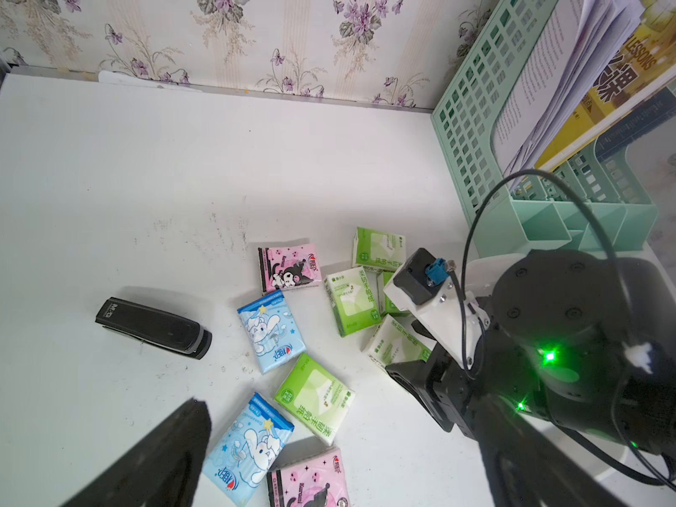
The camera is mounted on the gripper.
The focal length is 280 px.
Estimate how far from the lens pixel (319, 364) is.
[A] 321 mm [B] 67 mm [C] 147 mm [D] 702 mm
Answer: A
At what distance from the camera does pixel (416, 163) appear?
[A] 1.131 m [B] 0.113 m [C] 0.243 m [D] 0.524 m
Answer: D
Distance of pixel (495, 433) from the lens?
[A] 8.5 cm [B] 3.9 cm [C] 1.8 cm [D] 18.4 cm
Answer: A
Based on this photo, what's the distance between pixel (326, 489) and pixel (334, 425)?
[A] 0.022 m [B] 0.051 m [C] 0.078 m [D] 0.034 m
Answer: B
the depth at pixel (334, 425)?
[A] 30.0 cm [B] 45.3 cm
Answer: A
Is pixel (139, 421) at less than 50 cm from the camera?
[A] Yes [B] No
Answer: A
